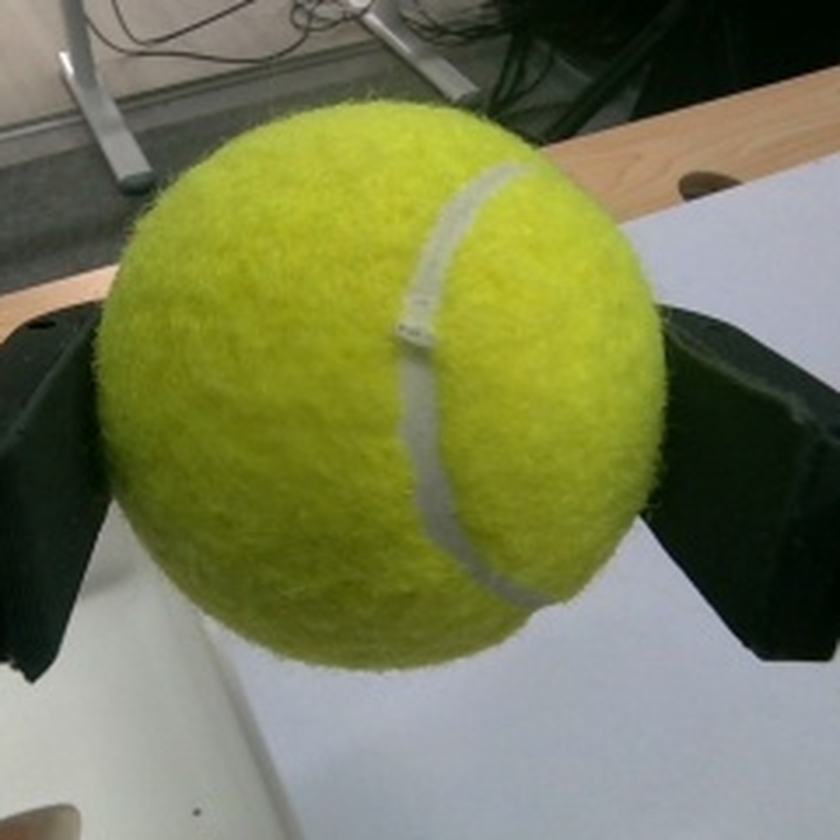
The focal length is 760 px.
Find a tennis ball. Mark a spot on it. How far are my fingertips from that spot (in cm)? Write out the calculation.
Where the fingertips would meet: at (352, 387), depth ≈ 10.8 cm
Tennis ball: at (383, 341), depth ≈ 7.4 cm
Ahead = object depth - fingertip depth = 7.4 - 10.8 = -3.4 cm
Right of the fingertips ≈ 0.2 cm
Down from the fingertips ≈ -0.3 cm
Straight-line distance = √(ahead² + right² + down²) = √((-3.4)² + 0.2² + (-0.3)²) = 3.4 cm
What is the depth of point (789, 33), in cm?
125.7
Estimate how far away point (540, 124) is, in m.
1.723
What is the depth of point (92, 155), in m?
1.569
